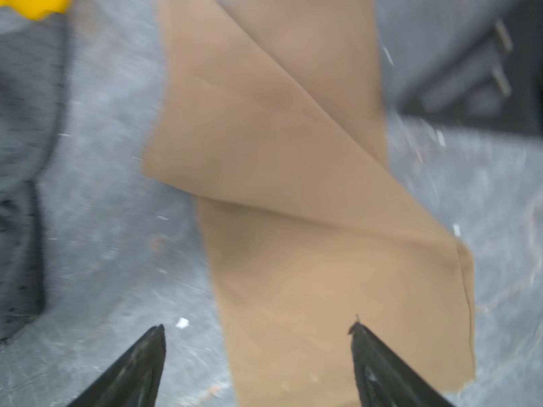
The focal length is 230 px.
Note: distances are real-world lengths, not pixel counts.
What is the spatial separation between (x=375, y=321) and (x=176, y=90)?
0.30m

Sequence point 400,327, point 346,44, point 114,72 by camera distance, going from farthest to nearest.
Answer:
point 114,72
point 346,44
point 400,327

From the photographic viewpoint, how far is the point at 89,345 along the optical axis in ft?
0.76

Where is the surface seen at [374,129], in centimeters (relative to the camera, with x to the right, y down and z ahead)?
(9.7, -6.7, 22.4)

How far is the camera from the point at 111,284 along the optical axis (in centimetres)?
23.5

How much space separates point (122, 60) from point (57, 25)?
9.7 cm

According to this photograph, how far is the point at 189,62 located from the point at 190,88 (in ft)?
0.10

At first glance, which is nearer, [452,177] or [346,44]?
[452,177]

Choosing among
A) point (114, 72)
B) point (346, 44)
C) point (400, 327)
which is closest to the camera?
point (400, 327)

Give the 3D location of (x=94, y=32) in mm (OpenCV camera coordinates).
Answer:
(-220, -199, 267)

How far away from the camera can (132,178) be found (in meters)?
0.24

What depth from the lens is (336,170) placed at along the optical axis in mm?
224

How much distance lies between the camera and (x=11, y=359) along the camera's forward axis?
0.783ft

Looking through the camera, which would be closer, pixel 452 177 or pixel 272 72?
pixel 452 177

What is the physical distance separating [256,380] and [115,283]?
6.78 inches

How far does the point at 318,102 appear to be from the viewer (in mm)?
232

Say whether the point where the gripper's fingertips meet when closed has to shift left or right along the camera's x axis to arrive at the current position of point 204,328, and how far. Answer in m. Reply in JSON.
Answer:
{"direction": "left", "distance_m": 0.060}

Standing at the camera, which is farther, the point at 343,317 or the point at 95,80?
the point at 95,80

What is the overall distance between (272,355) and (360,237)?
0.13 meters

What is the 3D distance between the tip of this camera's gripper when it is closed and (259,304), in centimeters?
13.0

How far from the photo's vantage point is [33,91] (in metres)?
0.25

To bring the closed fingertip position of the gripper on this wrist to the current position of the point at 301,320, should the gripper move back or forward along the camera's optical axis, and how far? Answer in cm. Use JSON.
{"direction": "forward", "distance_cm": 11.9}

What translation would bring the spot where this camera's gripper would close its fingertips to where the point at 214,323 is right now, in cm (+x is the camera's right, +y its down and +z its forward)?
(-5.0, 6.0, 12.6)

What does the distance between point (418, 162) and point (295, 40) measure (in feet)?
0.55

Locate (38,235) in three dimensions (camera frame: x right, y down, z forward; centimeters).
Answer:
(-27.3, 3.4, 24.6)

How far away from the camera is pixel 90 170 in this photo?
9.84 inches

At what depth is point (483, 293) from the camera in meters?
0.20
